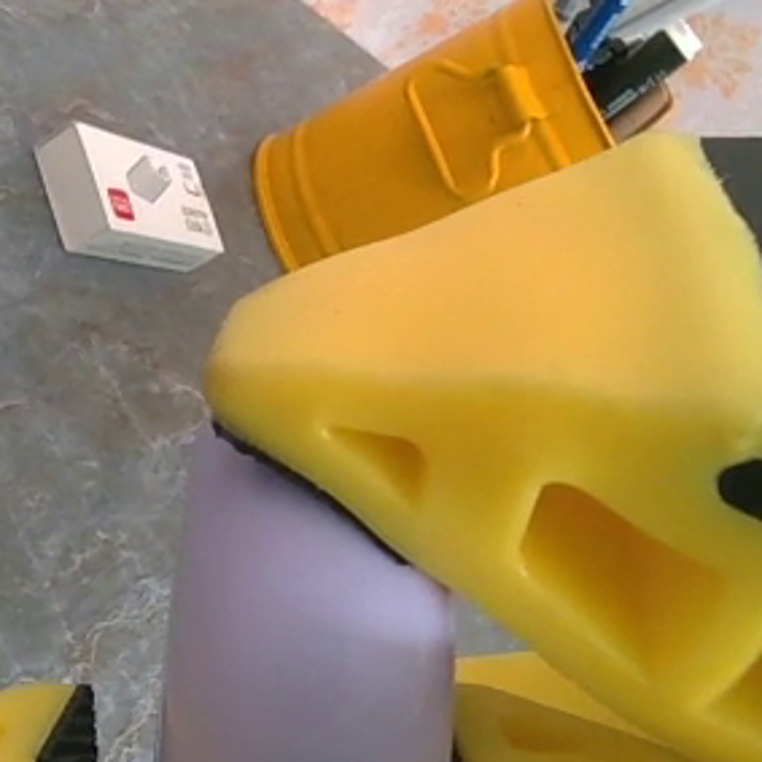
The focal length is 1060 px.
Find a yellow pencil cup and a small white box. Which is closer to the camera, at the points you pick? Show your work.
Yellow pencil cup: pixel (491, 111), depth ≈ 32.7 cm
Small white box: pixel (130, 203), depth ≈ 27.0 cm
Comparison: 27.0 < 32.7
Closer to the camera: small white box
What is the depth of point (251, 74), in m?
0.422
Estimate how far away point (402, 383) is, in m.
0.065
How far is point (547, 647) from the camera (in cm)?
6.8
